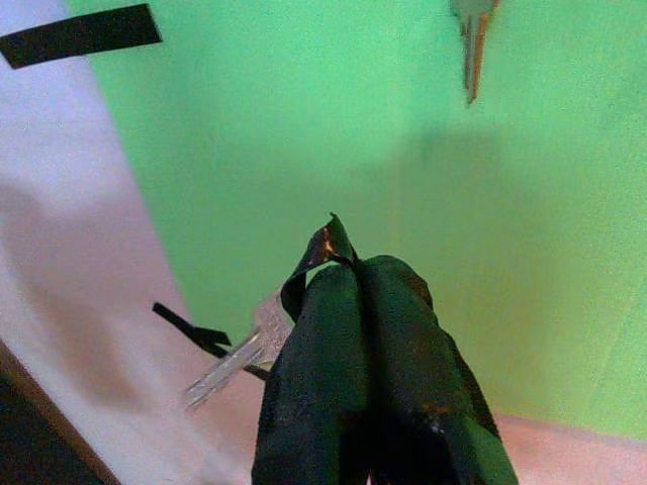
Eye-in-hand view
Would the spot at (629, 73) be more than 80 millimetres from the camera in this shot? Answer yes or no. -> yes
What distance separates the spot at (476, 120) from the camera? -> around 144 millimetres
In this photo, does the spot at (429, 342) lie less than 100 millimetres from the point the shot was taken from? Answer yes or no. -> yes
